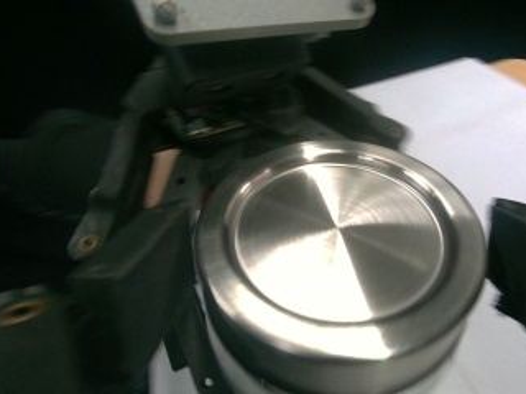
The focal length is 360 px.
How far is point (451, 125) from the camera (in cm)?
42.7
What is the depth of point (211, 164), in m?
0.13
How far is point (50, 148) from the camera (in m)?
0.21
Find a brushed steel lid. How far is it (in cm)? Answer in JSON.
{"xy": [339, 238], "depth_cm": 8.1}
